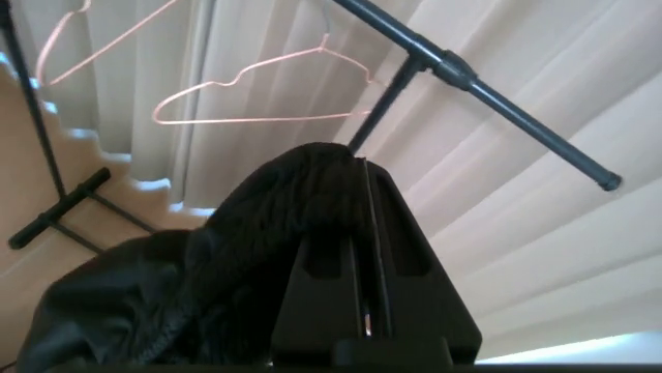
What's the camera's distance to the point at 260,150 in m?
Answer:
1.104 m
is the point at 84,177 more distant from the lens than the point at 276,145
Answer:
Yes
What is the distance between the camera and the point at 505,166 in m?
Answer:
0.785 m
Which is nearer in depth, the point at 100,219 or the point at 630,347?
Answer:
The point at 630,347
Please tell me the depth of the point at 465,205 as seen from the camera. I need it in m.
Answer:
0.909 m
